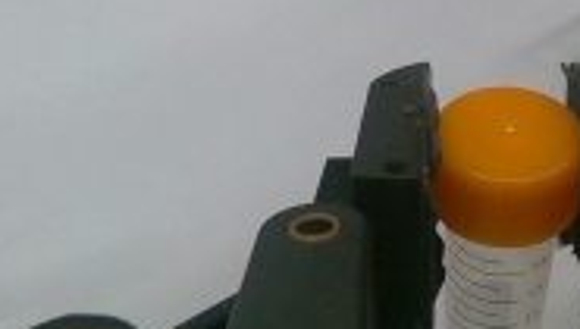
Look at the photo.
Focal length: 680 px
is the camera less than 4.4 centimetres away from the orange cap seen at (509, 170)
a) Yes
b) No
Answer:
b
